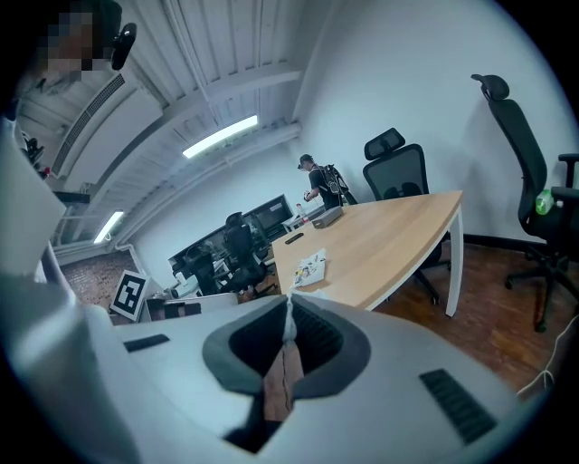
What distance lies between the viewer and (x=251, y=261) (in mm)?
1539

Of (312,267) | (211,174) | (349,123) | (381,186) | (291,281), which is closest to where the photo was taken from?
(312,267)

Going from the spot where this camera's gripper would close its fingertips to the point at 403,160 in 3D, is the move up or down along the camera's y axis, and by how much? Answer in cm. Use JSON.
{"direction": "up", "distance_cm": 57.2}

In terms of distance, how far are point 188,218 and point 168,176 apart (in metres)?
1.12

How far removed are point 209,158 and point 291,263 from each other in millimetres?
3030

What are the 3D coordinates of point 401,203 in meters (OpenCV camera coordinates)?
(0.581, -0.138, 0.587)

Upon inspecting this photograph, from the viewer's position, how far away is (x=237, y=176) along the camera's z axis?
9.871ft

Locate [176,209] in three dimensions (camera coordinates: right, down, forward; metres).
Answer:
(-2.815, -0.506, 2.839)

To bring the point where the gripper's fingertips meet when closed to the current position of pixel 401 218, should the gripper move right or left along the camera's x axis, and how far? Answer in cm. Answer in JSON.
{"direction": "right", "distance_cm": 44.8}

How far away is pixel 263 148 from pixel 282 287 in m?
3.01

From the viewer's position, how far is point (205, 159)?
247.1cm

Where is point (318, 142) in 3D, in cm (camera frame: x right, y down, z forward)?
(55.4, -163.2, 227.5)

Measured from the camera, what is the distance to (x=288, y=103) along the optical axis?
7.027ft

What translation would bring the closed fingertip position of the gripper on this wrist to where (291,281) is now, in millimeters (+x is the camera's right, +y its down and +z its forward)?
(16, 129, 359)

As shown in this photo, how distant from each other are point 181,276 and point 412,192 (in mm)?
2674

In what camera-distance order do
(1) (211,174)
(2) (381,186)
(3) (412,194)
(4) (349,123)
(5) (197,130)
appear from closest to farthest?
(3) (412,194), (2) (381,186), (4) (349,123), (5) (197,130), (1) (211,174)

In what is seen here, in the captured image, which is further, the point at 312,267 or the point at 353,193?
the point at 353,193

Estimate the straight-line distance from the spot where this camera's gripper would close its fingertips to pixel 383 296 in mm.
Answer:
268

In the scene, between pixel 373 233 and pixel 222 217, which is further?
pixel 222 217

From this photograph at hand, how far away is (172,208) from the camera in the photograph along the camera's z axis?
2.81 meters

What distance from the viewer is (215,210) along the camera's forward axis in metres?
3.01

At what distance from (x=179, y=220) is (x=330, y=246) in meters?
3.73

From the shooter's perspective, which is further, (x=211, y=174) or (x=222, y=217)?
(x=222, y=217)

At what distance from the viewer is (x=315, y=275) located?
37.7 centimetres

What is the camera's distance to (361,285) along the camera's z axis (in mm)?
282

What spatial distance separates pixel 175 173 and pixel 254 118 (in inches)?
90.58

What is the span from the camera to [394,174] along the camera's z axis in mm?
877
